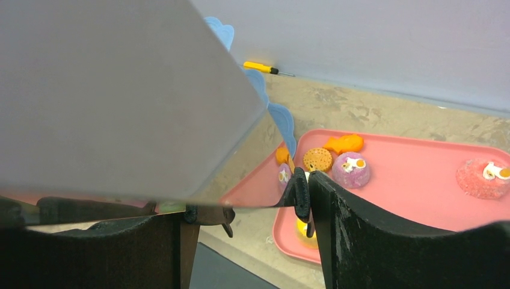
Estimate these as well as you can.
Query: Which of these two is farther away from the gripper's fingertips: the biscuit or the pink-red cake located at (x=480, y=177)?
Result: the pink-red cake
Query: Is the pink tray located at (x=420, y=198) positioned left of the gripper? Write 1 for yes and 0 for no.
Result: 0
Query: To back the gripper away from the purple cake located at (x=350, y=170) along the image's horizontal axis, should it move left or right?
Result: left
